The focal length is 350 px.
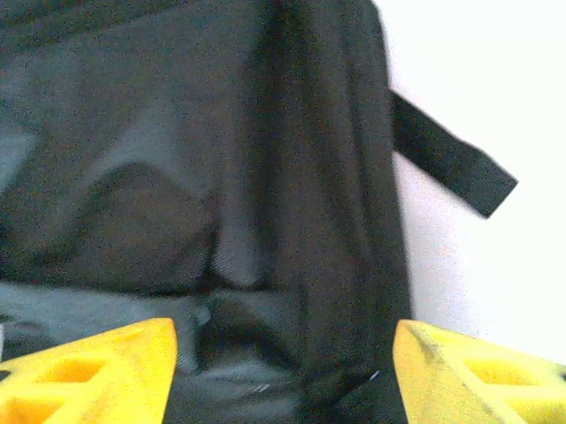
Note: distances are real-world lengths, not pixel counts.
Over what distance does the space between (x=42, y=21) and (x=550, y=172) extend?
0.315 m

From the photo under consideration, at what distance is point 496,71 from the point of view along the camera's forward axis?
18.6 centimetres

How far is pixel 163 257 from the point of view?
186 millimetres

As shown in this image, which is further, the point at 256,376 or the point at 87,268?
the point at 87,268

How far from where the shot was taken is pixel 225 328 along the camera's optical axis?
16.4cm

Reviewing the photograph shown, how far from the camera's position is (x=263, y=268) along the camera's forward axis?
166 millimetres

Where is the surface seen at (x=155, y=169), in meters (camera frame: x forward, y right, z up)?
(0.180, -0.065, 0.022)

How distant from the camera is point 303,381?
16.1cm

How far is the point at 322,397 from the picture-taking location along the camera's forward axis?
0.530 feet

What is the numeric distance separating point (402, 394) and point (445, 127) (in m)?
0.154

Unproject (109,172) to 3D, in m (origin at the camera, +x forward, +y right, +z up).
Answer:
(0.190, -0.094, 0.021)

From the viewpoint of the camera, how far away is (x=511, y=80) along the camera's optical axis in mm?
183

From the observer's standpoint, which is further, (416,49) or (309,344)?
(416,49)

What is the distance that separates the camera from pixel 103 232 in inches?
7.93

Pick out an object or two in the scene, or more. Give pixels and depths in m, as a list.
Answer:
- loose black strap (451, 168): 0.190 m

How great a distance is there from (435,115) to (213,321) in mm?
164

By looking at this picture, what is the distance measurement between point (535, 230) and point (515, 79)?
0.267ft
